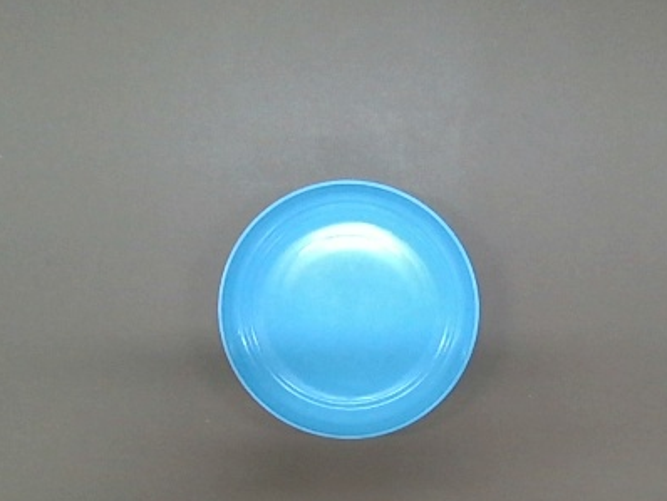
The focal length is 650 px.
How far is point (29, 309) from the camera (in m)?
0.508
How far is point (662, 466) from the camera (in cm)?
54.3
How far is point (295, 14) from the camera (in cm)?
47.7
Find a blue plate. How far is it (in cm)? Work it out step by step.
Pixel: (349, 289)
Opposite edges: (257, 218), (440, 400)
Size in the image = √((440 − 257)² + (400 − 218)²) = 258 px
Real size ≈ 19.7 cm
Depth = focal length × real size / size in the image = 650 × 19.7 / 258 = 49.6 cm
